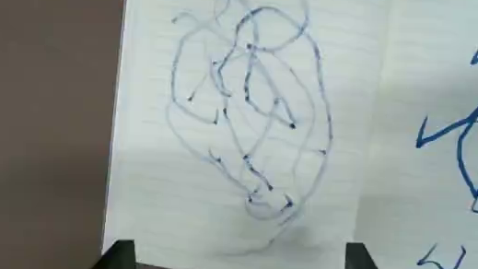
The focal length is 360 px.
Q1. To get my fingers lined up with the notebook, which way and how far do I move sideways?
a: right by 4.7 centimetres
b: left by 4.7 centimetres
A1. a

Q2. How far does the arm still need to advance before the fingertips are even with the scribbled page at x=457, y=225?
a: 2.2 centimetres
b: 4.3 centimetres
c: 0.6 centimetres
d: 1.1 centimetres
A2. b

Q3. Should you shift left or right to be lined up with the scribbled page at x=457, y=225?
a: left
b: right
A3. b

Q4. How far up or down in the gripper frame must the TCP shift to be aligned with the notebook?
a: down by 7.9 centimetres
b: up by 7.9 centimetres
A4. b

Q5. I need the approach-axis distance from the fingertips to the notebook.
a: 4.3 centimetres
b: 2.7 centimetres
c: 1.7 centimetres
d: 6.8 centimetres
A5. a

